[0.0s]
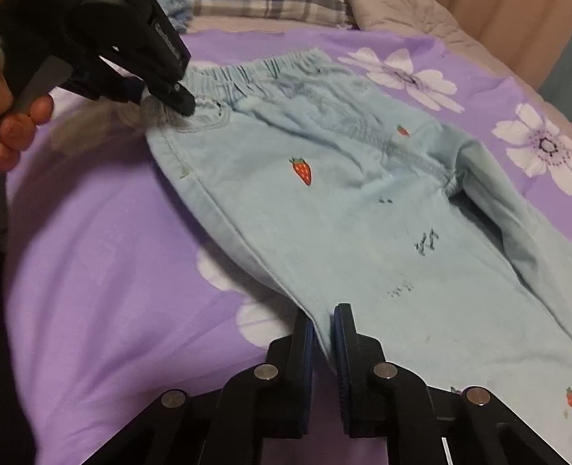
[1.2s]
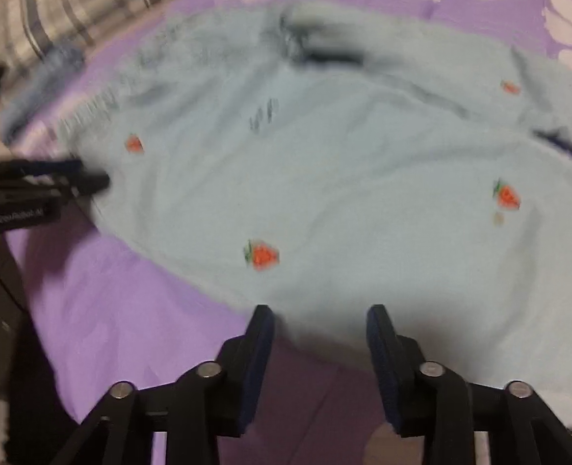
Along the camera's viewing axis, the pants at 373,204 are 0.144 m out.
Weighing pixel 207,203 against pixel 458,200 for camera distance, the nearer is pixel 458,200.
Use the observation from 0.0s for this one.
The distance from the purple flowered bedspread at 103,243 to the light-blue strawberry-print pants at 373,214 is 0.165 m.
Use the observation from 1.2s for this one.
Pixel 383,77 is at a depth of 0.185 m.
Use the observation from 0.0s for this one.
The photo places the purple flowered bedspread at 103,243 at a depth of 0.141 m.
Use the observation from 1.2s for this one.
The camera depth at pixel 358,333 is 0.115 m.
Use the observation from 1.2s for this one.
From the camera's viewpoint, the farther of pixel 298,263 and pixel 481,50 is pixel 481,50.
